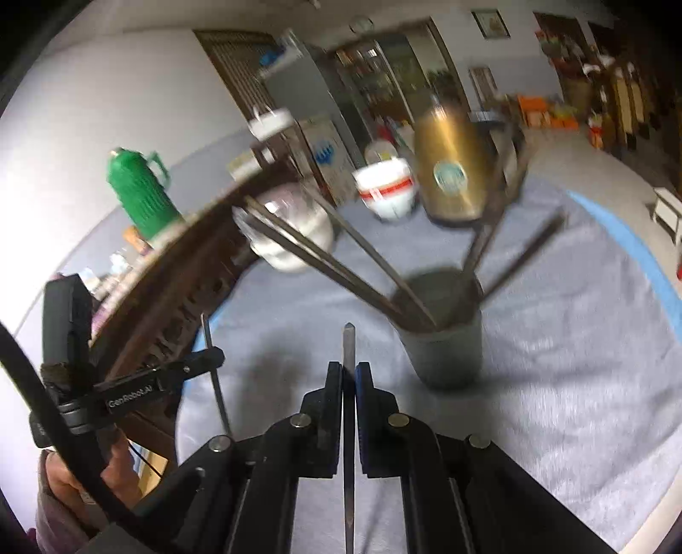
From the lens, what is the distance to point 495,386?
0.704ft

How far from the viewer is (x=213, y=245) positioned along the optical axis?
0.594 meters

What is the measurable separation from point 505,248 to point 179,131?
7.051ft

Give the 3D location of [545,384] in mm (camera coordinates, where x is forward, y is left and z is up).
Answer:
(186, -190, -80)

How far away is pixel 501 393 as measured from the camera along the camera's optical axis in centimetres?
20.6

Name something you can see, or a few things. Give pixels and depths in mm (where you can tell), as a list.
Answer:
- green flask (139, 191): 486 mm
- worktop (576, 341)
- utensil holder (443, 349): 181 mm

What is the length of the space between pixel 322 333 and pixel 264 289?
23.3cm

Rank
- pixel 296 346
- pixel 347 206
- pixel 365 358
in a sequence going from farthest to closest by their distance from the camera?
pixel 347 206, pixel 296 346, pixel 365 358

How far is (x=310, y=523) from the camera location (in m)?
0.186

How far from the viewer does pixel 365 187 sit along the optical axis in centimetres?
47.0

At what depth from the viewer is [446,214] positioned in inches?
15.84

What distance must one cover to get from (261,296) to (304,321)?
0.162 m

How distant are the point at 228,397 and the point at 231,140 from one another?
2.280 meters

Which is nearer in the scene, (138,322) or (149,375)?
(149,375)

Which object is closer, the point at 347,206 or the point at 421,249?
the point at 421,249

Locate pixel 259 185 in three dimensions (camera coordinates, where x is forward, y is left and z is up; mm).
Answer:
(741, 273, 365)

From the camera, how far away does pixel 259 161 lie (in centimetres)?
150.8

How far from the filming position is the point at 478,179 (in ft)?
1.109
